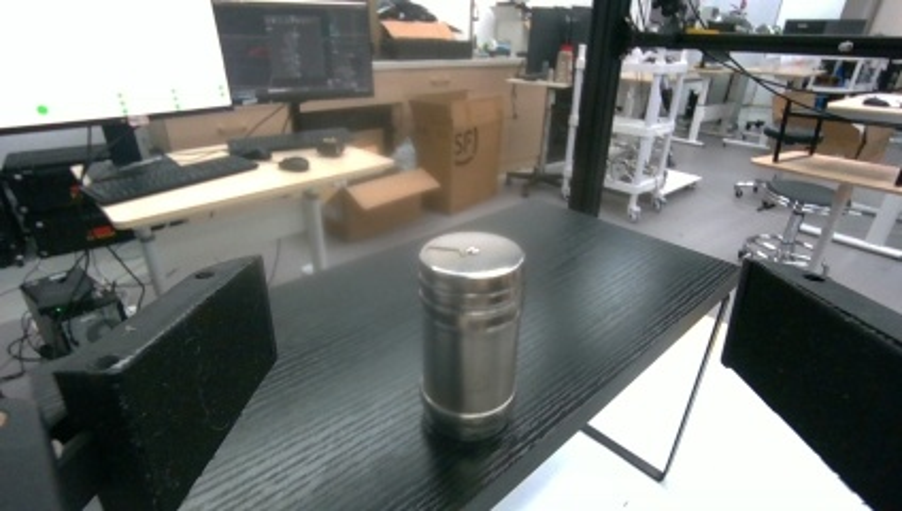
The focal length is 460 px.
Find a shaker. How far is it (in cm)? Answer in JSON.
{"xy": [471, 328], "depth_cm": 16.8}
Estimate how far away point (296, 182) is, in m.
1.28
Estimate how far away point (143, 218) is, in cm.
103.9
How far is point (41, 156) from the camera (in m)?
2.09
